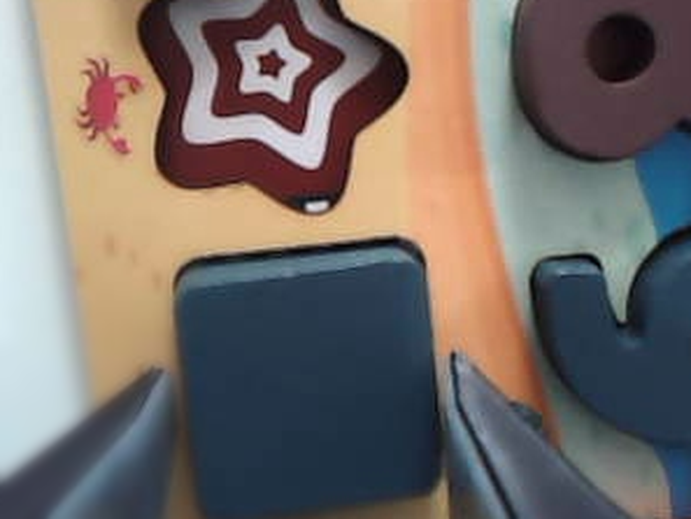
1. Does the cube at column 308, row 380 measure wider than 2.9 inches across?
no
